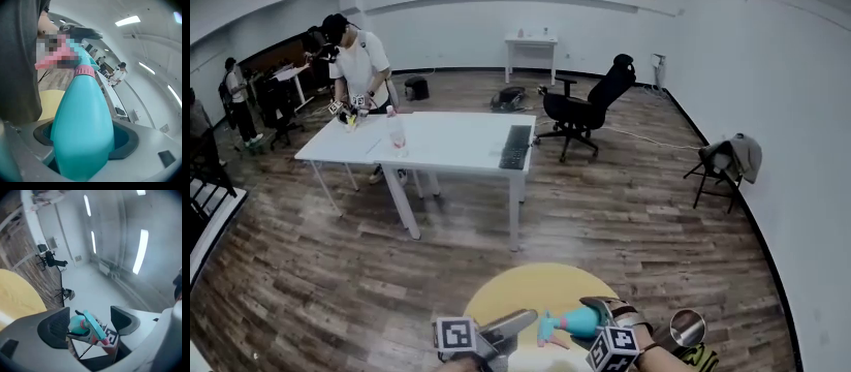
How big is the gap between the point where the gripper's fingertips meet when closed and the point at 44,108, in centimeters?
36.3

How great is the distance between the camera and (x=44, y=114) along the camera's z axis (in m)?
0.271

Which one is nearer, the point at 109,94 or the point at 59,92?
the point at 59,92

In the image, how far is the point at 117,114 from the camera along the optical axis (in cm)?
88.1

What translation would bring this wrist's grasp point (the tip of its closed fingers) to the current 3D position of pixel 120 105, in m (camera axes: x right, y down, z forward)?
(0.778, 0.319, 1.178)

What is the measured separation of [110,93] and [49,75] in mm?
1866

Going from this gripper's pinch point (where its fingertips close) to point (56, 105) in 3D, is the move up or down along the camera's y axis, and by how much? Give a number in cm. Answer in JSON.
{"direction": "down", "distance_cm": 6.3}

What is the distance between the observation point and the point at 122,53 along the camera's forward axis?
344.3cm

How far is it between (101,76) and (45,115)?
6.160 feet

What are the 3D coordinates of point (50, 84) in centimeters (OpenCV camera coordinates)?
(-113.8, -19.8, 127.3)

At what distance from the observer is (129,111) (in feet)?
11.893

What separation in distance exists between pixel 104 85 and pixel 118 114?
801mm

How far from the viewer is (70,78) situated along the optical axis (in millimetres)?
2045

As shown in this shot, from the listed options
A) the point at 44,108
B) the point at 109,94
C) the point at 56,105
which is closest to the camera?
the point at 44,108

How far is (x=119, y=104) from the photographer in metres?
1.287

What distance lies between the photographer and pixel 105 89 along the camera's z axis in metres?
1.369

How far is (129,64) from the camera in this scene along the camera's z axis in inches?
159.46

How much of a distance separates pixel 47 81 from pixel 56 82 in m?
0.263

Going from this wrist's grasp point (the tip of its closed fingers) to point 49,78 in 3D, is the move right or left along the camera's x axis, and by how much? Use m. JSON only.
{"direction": "left", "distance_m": 1.248}

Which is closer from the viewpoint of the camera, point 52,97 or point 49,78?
point 52,97

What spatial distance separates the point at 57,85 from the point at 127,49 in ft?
16.818

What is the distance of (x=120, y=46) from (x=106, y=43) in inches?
45.25

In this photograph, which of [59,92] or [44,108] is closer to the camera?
[44,108]

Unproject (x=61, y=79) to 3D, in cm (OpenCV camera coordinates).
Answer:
(-102.4, -40.6, 167.7)

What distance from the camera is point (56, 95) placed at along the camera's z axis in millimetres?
419

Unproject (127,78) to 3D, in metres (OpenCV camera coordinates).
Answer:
(3.455, -1.175, 4.675)

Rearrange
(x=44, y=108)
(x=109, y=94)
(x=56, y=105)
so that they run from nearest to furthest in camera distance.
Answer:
(x=44, y=108), (x=56, y=105), (x=109, y=94)
